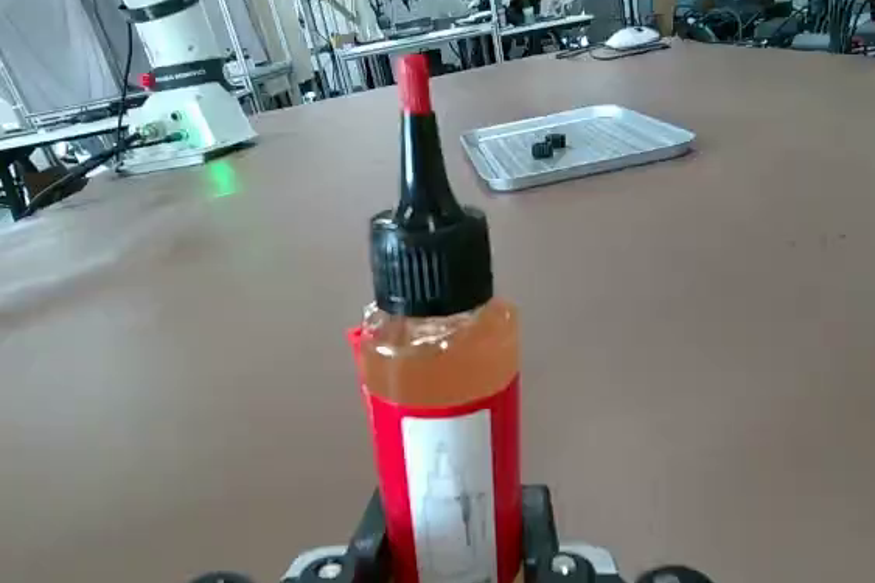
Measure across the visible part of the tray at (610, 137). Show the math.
Physical span ≈ 20.2 cm
Opposite edges: (473, 164), (671, 124)
Span in the image = √((671 - 473)² + (164 - 124)²) = 202 px
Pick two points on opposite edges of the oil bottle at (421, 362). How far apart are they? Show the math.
Physical span ≈ 2.9 cm
Opposite edges: (360, 364), (516, 360)
Span in the image = √((516 - 360)² + (364 - 360)²) = 156 px
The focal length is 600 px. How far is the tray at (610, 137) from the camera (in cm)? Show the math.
Depth = focal length × physical span / span in the image = 600 × 20.2 / 202 = 60.0 cm
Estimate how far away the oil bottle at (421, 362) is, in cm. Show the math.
Depth = focal length × physical span / span in the image = 600 × 2.9 / 156 = 11.2 cm
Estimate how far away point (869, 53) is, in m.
0.883
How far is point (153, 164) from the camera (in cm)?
98.5
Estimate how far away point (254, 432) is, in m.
0.264
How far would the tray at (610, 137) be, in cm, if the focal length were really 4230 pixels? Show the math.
Depth = focal length × physical span / span in the image = 4230 × 20.2 / 202 = 423.0 cm
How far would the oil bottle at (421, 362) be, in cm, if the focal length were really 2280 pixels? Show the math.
Depth = focal length × physical span / span in the image = 2280 × 2.9 / 156 = 42.4 cm
